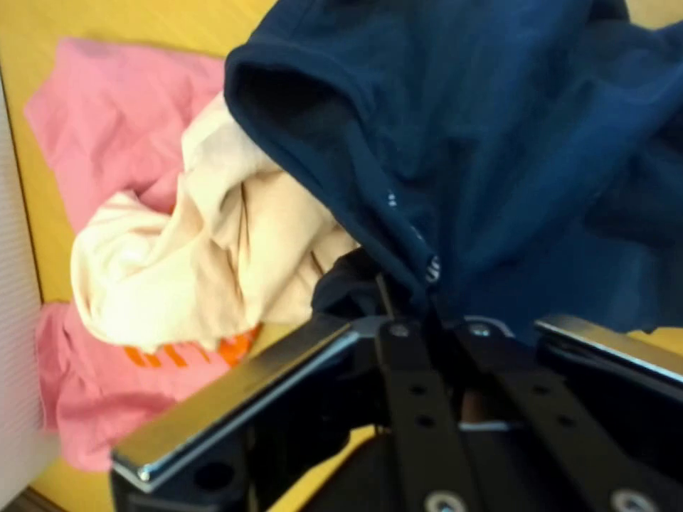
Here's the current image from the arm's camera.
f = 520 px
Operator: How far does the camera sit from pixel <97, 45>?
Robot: about 33.2cm
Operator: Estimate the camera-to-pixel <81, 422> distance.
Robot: about 38.7cm
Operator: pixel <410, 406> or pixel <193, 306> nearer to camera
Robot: pixel <410, 406>
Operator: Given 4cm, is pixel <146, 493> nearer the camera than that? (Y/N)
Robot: N
